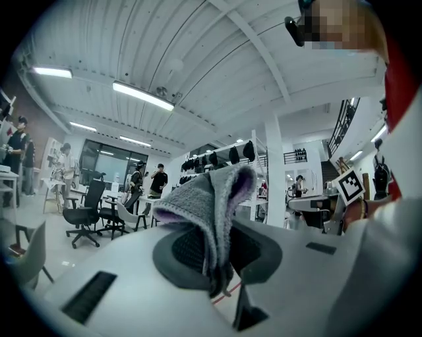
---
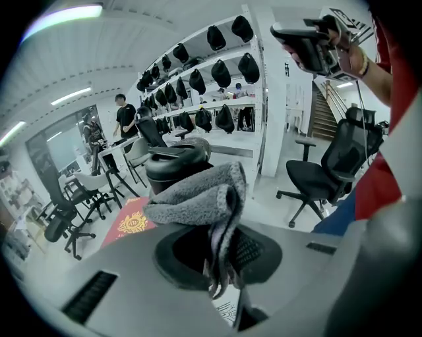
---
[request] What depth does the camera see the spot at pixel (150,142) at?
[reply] 1.29 metres
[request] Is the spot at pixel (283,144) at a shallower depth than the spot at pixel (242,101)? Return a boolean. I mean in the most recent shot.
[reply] False
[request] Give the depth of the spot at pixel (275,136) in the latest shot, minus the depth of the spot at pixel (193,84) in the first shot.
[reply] -0.36 metres
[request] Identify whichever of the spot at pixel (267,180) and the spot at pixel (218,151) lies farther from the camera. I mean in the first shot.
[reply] The spot at pixel (218,151)
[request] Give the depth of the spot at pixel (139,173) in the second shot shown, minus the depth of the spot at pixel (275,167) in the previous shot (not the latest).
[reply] 0.52 metres
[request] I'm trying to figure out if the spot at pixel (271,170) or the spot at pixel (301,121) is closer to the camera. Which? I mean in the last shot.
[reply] The spot at pixel (271,170)
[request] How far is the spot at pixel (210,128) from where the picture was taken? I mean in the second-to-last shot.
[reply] 2.62 metres
